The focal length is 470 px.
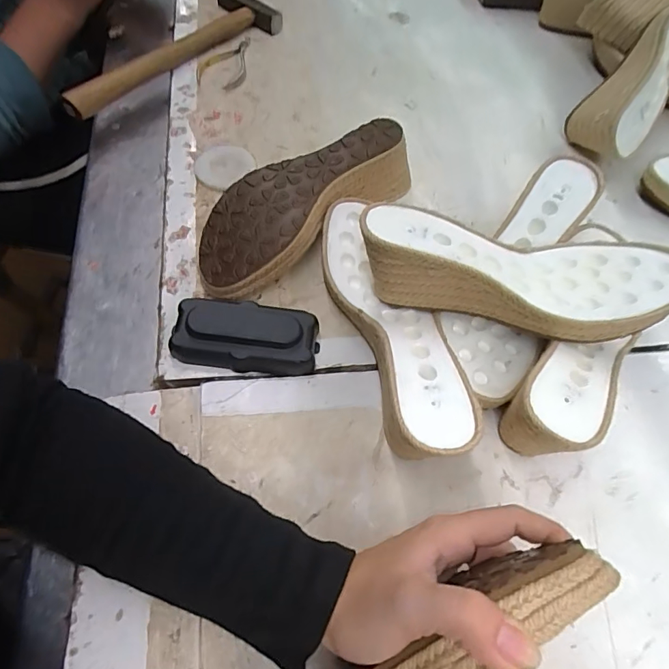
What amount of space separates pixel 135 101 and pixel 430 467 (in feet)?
1.570

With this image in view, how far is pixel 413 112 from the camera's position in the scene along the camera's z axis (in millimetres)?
536

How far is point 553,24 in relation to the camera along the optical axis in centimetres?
65.3

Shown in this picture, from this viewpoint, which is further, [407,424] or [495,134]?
[495,134]

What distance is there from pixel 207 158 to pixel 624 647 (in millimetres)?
488

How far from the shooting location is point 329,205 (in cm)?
39.6

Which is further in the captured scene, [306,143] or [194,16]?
[194,16]

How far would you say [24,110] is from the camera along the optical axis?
52.5 cm

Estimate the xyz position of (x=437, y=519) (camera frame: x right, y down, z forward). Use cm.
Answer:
(5.4, 9.8, 25.7)

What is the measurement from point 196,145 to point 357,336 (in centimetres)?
26.0

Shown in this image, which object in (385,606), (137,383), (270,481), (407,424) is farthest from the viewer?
(137,383)

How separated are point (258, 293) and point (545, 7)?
57.5 centimetres

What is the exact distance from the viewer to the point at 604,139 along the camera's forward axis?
465 mm

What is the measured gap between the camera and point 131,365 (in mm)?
362

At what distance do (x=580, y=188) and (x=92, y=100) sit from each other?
1.490ft

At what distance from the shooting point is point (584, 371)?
32.6cm

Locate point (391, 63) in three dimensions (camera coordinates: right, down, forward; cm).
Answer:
(6.6, -32.3, 56.8)

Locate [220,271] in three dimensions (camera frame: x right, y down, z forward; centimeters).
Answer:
(-8.9, -4.9, 36.3)

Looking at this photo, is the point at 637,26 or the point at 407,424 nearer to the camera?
the point at 407,424

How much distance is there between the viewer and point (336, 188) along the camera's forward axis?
39.7 centimetres

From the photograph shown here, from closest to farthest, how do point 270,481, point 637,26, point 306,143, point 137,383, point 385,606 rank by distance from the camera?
point 385,606, point 270,481, point 137,383, point 306,143, point 637,26

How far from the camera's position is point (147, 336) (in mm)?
370

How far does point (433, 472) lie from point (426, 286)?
0.424 feet
